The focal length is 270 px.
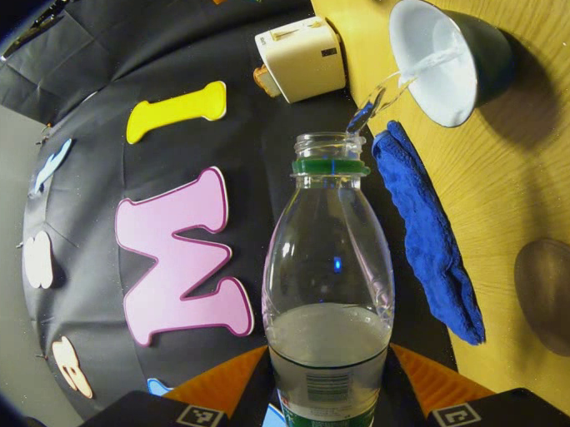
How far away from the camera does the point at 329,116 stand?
0.560m

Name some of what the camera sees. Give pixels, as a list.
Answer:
- open teacup (446, 70)
- round brown coaster (559, 296)
- clear water bottle (327, 289)

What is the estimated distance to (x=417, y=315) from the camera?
1.285 feet

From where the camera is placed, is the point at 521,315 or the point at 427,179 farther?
the point at 427,179

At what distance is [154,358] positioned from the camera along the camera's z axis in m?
0.437

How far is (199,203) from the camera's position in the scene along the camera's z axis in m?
0.525

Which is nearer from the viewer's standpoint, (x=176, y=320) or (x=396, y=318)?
(x=396, y=318)

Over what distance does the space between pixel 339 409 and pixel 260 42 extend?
59.4 centimetres

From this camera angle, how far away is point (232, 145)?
22.43 inches

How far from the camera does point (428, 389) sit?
0.073 meters

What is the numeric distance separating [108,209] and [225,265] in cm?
38.7

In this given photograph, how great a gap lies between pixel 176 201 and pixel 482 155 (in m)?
0.538

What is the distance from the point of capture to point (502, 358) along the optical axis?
0.494 ft

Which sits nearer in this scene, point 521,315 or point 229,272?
point 521,315

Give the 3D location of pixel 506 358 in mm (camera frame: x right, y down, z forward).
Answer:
(188, 145, 142)

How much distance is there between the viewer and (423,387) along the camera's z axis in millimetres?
75

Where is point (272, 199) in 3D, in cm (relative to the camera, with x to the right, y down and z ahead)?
(-2.5, -3.0, 50.7)

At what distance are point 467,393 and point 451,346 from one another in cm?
42.4
